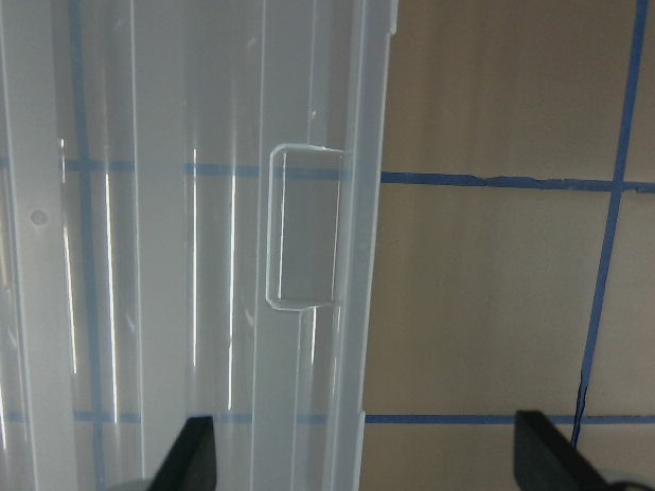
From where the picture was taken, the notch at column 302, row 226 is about 445 millimeters away.
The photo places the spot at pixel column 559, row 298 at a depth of 475 millimeters.
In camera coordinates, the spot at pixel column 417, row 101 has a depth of 427 millimeters.
